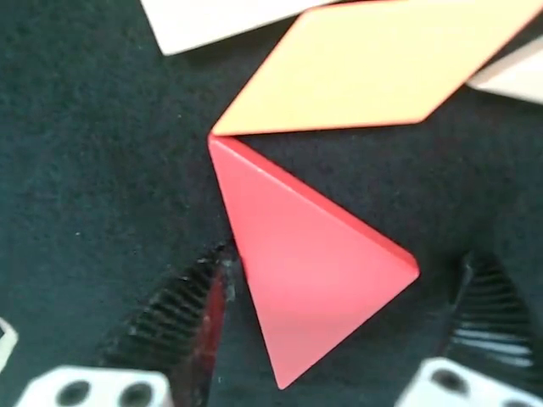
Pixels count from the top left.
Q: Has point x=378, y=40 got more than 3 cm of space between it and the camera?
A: yep
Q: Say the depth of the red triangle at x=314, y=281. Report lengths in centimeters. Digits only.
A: 11.3
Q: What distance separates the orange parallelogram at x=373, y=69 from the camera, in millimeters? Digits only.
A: 83
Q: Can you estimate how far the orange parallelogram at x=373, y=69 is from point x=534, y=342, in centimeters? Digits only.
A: 6.6
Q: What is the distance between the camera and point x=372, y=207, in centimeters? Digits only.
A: 10.7
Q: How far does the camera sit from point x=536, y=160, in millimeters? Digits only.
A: 101
